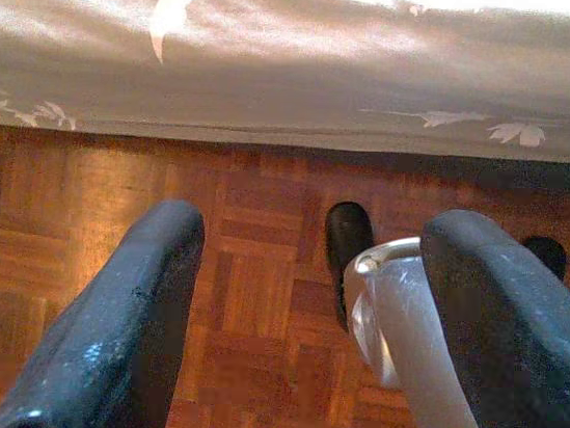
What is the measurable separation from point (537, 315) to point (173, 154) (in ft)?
2.21

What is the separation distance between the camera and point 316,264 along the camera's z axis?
688 millimetres

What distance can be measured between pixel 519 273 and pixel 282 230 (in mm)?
617

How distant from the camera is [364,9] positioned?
235 millimetres

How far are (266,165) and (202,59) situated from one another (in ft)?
1.35

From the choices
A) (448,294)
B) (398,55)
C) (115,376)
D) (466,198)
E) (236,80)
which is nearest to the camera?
(115,376)

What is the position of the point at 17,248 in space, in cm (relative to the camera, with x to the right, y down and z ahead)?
(-46.5, 6.0, 72.3)

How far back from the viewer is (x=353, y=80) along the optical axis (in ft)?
0.86

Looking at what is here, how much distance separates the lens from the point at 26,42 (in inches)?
10.99

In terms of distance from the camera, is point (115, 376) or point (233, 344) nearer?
point (115, 376)

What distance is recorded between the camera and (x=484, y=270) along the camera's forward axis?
0.08 metres

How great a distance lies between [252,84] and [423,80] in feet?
0.36

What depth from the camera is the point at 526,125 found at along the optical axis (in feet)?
1.00

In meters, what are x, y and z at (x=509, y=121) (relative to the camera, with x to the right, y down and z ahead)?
(0.160, -0.066, 0.297)

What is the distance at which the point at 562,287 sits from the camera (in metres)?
0.07

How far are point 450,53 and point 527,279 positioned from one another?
0.21 meters

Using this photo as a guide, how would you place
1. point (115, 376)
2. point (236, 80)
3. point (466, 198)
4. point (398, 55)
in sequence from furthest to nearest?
point (466, 198) → point (236, 80) → point (398, 55) → point (115, 376)

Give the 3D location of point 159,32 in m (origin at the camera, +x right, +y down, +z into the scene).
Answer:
(-0.080, -0.115, 0.263)

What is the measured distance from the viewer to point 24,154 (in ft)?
2.33

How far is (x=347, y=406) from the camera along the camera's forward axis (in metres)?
0.70

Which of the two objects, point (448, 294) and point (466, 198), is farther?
point (466, 198)

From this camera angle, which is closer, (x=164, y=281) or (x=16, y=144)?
(x=164, y=281)

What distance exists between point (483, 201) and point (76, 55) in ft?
1.94
